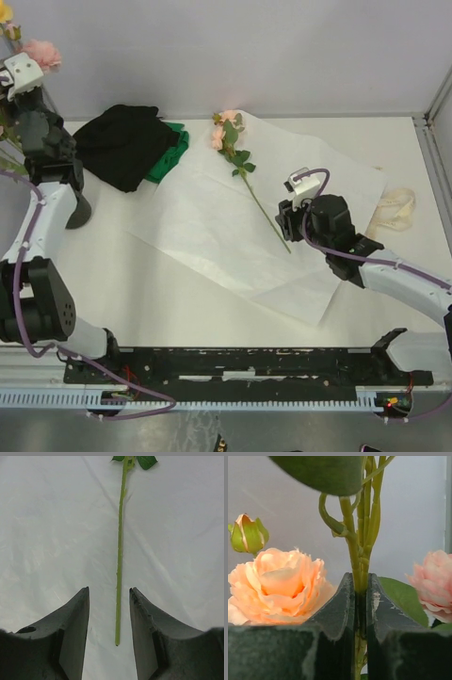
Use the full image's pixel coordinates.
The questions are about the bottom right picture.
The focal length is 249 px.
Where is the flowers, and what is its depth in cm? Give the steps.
Pixel: (276, 584)
Endpoints: (231, 586), (332, 585)
Apparent size = sqrt((332 - 231)^2 + (586 - 585)^2) = 101 px
Real size: about 6.6 cm
Distance = focal length * real size / apparent size = 249 * 6.6 / 101 = 16.3 cm
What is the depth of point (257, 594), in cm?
15.2
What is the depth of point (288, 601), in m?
0.151
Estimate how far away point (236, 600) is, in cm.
15.5
